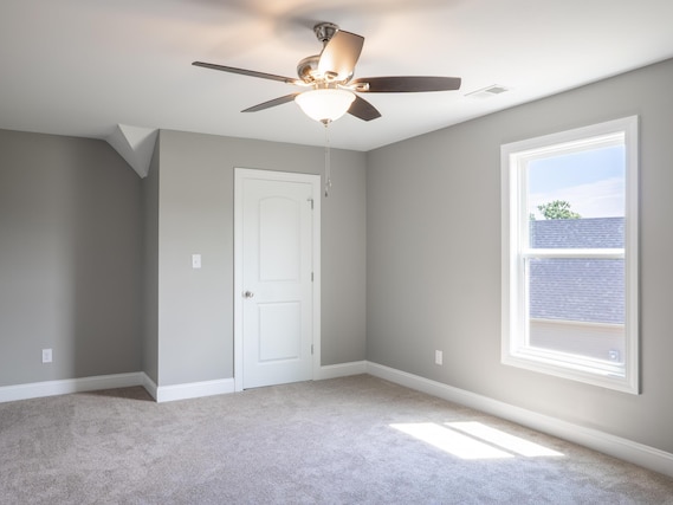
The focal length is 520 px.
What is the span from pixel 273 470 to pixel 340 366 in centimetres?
235

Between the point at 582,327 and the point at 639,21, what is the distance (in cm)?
192

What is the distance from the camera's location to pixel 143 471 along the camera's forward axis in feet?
9.90

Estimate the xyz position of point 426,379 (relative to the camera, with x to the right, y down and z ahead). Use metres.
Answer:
(0.81, 1.15, 4.70)

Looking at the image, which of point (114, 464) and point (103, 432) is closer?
point (114, 464)

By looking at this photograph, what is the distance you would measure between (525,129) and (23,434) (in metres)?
4.17

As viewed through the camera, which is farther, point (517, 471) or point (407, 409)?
point (407, 409)

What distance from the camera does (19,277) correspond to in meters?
4.55

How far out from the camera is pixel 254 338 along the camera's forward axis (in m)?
4.91

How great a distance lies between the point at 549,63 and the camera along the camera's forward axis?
2956mm

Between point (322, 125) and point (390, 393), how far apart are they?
2.44 m

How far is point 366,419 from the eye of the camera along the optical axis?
396 cm

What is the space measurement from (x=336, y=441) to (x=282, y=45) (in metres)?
2.49

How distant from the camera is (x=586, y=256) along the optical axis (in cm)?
345

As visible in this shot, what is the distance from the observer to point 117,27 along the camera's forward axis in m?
2.48

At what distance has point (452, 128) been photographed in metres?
4.40

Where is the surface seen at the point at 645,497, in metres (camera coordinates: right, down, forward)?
(1.60, 1.27, 2.70)

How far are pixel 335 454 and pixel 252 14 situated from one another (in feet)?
8.36

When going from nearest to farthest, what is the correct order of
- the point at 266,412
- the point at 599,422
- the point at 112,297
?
the point at 599,422
the point at 266,412
the point at 112,297

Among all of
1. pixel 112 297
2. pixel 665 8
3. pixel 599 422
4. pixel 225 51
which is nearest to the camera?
pixel 665 8

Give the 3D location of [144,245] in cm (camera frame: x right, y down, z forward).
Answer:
(-186, -7, 502)

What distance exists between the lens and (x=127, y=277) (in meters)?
5.02

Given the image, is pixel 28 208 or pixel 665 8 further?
pixel 28 208
